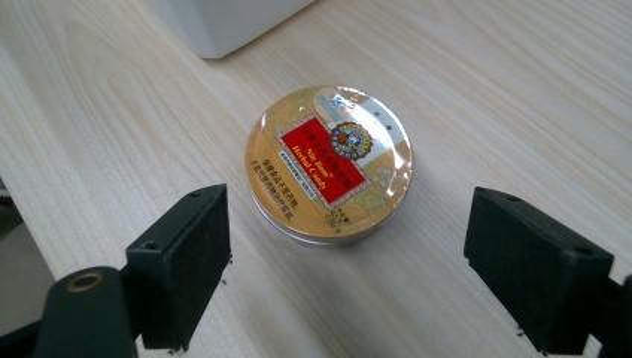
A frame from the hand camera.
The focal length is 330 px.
What's the camera's distance to the tin near 328,166? No need to be exact.
135 millimetres
Report the depth difference of the spot at 610,29 with respect to the spot at 383,308. No need to be exact.
52 millimetres
Please report the distance between the lens and the spot at 582,35. No need to be exact.
188 millimetres
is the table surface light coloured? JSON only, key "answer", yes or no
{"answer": "yes"}
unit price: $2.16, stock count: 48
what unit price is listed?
$2.16
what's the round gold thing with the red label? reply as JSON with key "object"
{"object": "herbal candy tin"}
I'd like to know which is nearer the camera: the spot at 239,79 or the spot at 430,275.
the spot at 430,275
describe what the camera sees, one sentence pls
A round gold tin with a red label sits on a light wood-grain table between two black gripper fingers, with part of a white object at the top edge.
